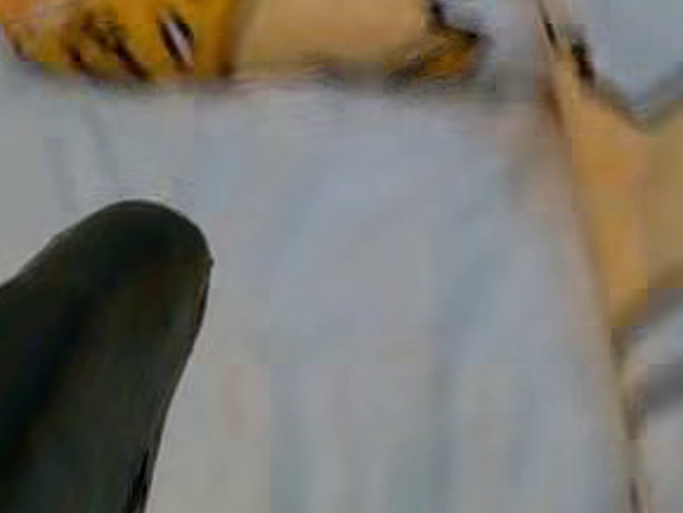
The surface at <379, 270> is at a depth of 32.0 centimeters.
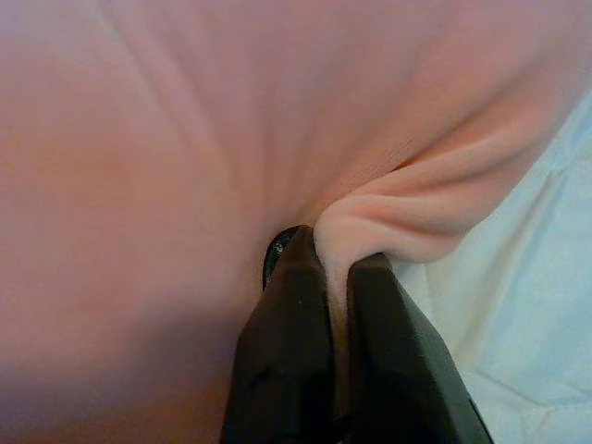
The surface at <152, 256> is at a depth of 8.4 centimeters.
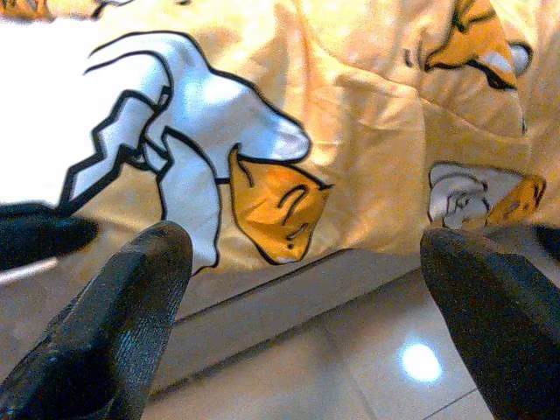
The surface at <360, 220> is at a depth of 45.3 centimeters.
